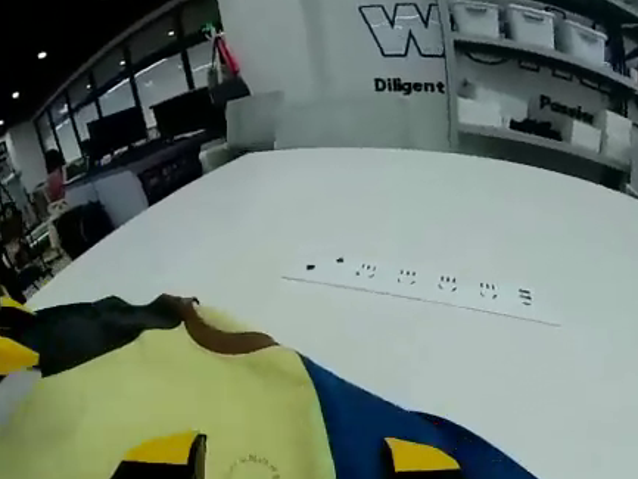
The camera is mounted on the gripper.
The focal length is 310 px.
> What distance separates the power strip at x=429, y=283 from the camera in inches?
The camera sees the power strip at x=429, y=283 at a depth of 11.5 inches.
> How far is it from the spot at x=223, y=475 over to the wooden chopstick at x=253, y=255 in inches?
No wooden chopstick in view, so I can't say.
